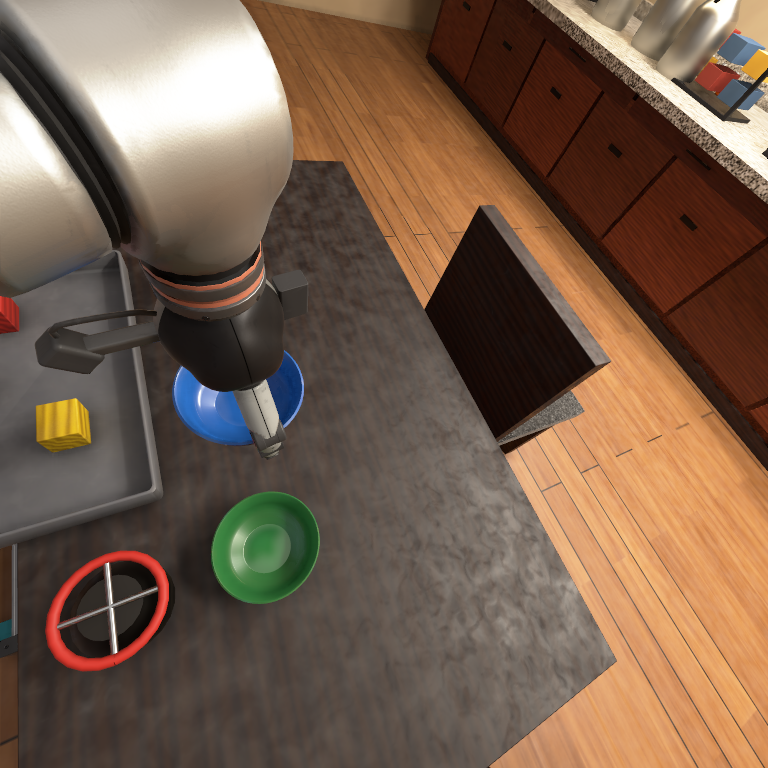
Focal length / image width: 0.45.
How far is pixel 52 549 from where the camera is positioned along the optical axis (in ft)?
1.685

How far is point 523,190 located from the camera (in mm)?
2958

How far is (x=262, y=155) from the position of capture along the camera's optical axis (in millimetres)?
136

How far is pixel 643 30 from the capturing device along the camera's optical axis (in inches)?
92.60

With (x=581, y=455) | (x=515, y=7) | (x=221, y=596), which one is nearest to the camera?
(x=221, y=596)

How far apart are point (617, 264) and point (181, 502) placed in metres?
2.958

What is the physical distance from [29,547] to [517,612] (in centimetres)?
74.4

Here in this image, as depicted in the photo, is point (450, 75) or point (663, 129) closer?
point (663, 129)

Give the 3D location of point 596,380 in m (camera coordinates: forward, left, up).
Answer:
(2.078, -1.192, 0.020)

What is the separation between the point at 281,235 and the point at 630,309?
8.209 feet

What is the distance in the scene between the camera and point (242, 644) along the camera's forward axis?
1.694 feet

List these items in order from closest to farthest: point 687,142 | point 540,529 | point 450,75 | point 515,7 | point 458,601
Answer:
1. point 458,601
2. point 540,529
3. point 687,142
4. point 515,7
5. point 450,75

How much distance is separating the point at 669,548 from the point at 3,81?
2233 millimetres

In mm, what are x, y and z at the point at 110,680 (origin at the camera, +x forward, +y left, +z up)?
(465, 344, -372)

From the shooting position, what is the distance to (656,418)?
205.2 cm

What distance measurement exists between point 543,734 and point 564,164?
3248 millimetres

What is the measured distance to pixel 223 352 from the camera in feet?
0.696

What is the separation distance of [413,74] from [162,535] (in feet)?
14.429

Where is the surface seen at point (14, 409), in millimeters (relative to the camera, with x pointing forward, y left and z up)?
(581, 580, -40)

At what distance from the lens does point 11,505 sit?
0.521m

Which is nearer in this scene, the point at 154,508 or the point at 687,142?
the point at 154,508

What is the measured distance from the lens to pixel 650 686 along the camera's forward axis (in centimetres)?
134.6
